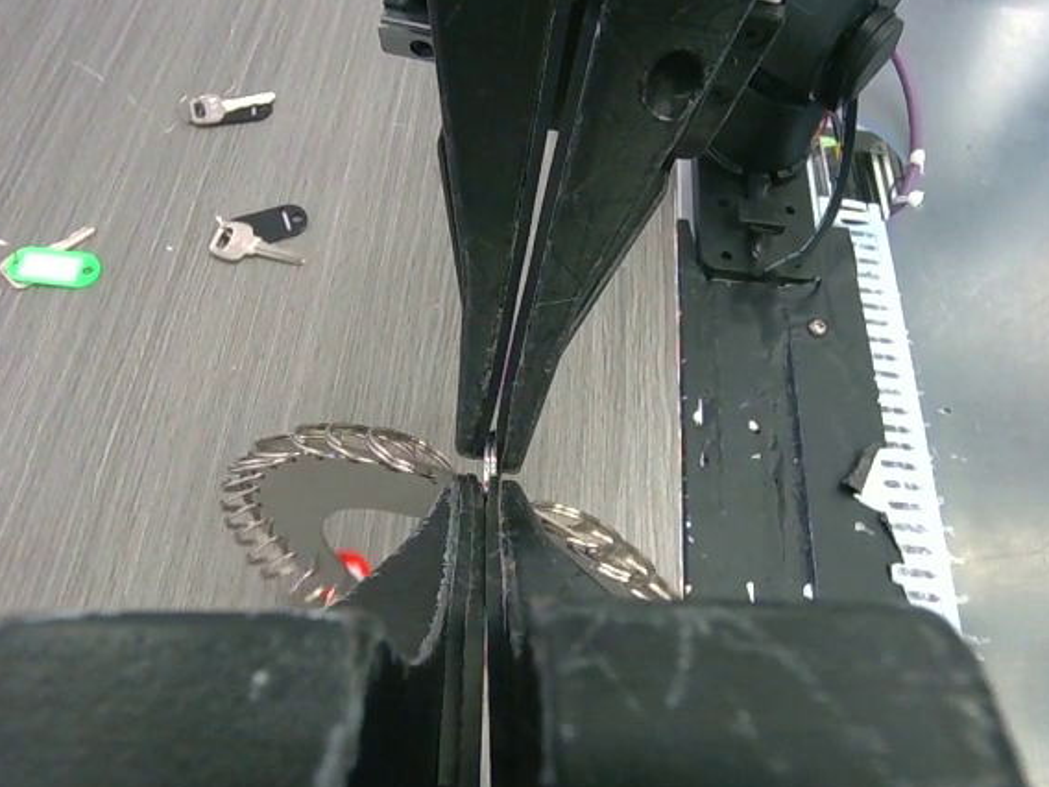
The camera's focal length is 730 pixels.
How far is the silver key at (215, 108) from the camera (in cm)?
43.8
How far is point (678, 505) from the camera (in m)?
0.350
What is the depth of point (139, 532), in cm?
33.0
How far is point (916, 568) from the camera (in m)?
0.338
